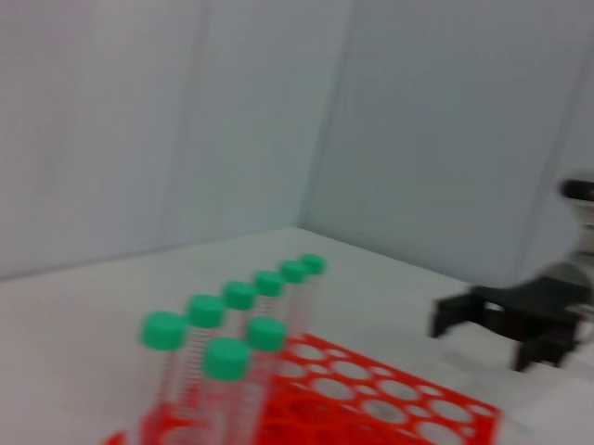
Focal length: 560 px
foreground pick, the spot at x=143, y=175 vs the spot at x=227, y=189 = The spot at x=143, y=175
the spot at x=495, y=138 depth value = 35 inches
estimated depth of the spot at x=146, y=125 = 25 inches
